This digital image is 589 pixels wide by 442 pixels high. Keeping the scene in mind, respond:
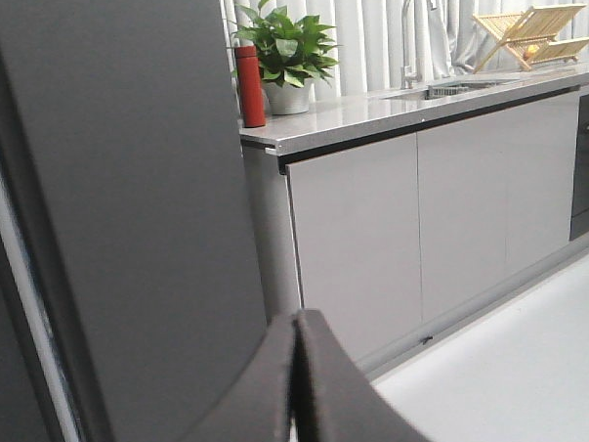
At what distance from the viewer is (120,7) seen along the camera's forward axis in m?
0.73

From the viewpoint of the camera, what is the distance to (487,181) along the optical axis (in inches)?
68.36

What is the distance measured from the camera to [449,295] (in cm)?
171.9

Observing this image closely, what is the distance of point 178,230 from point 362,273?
69.5 cm

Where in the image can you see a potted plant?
(291, 52)

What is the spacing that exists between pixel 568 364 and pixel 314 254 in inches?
26.75

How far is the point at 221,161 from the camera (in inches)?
35.53

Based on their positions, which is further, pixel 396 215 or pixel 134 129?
pixel 396 215

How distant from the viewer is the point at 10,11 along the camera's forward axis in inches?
25.39

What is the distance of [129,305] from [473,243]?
4.305 feet

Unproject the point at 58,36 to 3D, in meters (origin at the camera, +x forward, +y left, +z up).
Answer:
(0.688, 0.340, 0.264)

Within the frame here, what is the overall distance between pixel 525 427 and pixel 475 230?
0.82 metres

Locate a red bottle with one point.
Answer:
[251,85]

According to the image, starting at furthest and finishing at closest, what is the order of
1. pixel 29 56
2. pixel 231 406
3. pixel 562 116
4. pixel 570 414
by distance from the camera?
pixel 562 116 → pixel 570 414 → pixel 29 56 → pixel 231 406

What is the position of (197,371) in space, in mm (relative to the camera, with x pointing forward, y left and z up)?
(962, 192, -297)

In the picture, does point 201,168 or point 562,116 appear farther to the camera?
point 562,116

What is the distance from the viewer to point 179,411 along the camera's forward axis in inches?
37.52

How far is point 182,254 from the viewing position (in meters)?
0.89

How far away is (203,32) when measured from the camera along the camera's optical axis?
828 millimetres
